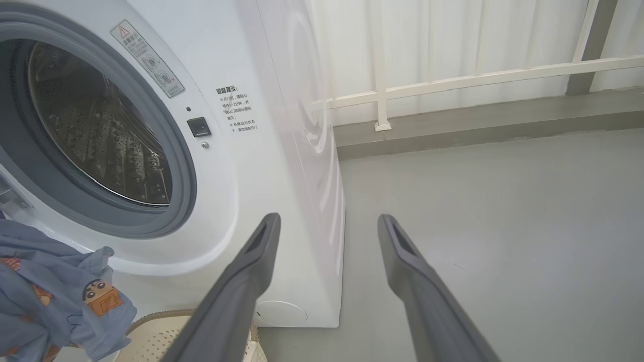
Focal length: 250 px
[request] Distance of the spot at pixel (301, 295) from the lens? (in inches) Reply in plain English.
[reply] The camera sees the spot at pixel (301, 295) at a depth of 17.9 inches.
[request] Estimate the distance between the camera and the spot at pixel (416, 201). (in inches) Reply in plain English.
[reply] Relative to the camera, the spot at pixel (416, 201) sits at a depth of 33.8 inches.
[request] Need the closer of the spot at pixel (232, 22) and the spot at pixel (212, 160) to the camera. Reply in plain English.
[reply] Between the spot at pixel (232, 22) and the spot at pixel (212, 160), the lens is nearest to the spot at pixel (232, 22).
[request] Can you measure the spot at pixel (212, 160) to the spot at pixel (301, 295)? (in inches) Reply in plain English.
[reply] The Euclidean distance from the spot at pixel (212, 160) to the spot at pixel (301, 295) measures 11.2 inches.
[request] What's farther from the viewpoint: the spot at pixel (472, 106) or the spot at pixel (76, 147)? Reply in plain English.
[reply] From the camera's viewpoint, the farther of the spot at pixel (472, 106) and the spot at pixel (76, 147) is the spot at pixel (472, 106).
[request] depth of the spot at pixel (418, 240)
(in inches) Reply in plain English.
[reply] Along the camera's viewing axis, the spot at pixel (418, 240) is 28.0 inches out.
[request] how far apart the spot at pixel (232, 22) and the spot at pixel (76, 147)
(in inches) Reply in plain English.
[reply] The vector from the spot at pixel (232, 22) to the spot at pixel (76, 147) has a length of 22.9 inches.
